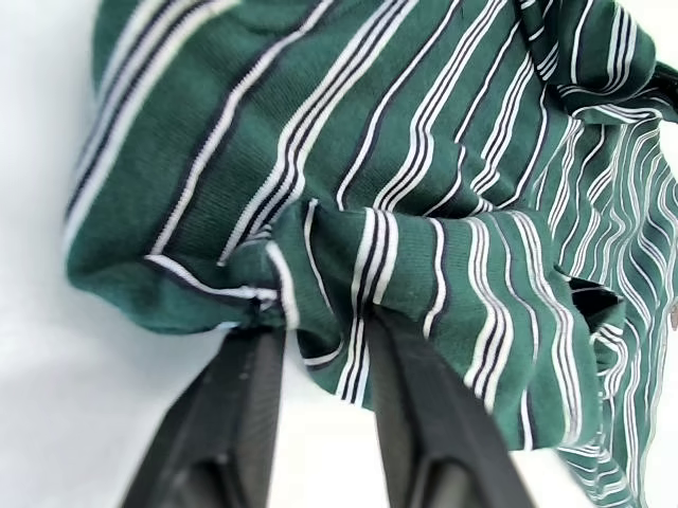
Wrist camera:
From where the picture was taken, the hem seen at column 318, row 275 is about 9.5 centimetres away.
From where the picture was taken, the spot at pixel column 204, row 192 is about 8.7 centimetres away.
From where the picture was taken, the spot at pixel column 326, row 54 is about 10.7 centimetres away.
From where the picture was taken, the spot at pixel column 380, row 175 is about 12.1 centimetres away.
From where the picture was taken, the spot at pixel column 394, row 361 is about 7.0 centimetres away.
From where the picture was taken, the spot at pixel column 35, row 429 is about 8.6 centimetres away.
